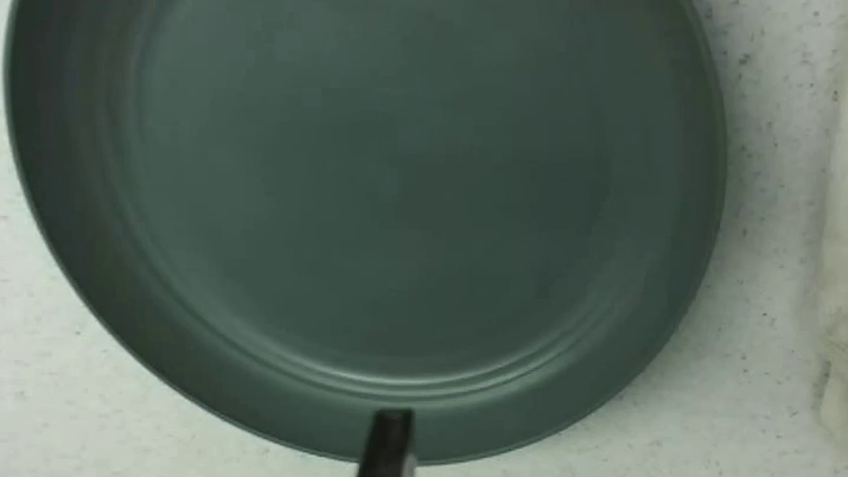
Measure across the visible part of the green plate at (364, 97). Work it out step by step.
Actual size ≈ 26.3 cm
Edges: (23, 179), (721, 179)
Size in pixels = 721 - 23 = 698 px
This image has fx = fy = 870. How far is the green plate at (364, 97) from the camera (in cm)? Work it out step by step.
Depth = focal length · actual size / size in pixels = 870 · 26.3 / 698 = 32.8 cm
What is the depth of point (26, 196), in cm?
33.2
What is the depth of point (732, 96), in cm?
30.8
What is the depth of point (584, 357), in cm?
35.4
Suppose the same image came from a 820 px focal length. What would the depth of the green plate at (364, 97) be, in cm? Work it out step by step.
Depth = focal length · actual size / size in pixels = 820 · 26.3 / 698 = 30.9 cm
